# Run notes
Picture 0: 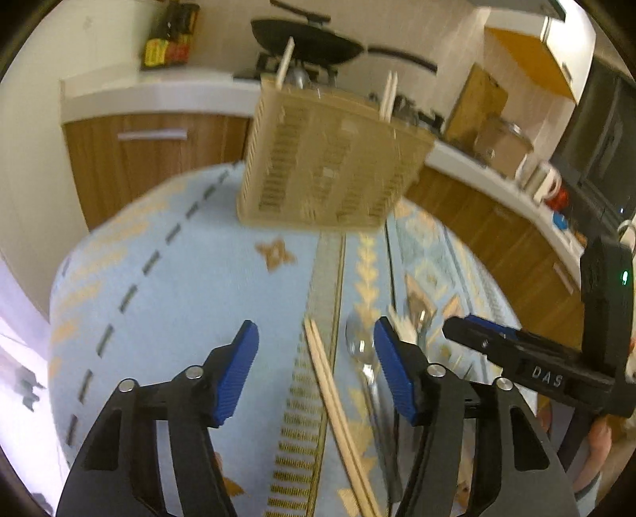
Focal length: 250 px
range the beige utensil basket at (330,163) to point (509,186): 83.3 cm
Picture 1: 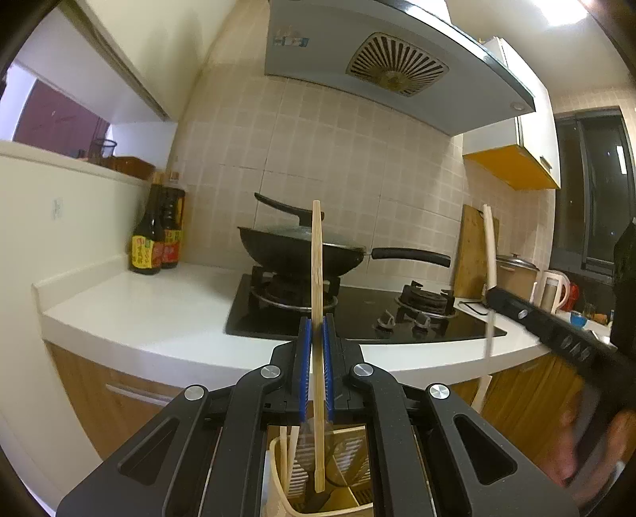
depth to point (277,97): 76.9 cm
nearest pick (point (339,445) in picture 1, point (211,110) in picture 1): point (339,445) in picture 1
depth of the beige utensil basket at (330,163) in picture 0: 21.6 cm
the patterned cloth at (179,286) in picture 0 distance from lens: 18.0 cm
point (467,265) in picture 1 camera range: 104.1 cm
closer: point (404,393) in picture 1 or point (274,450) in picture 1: point (404,393) in picture 1
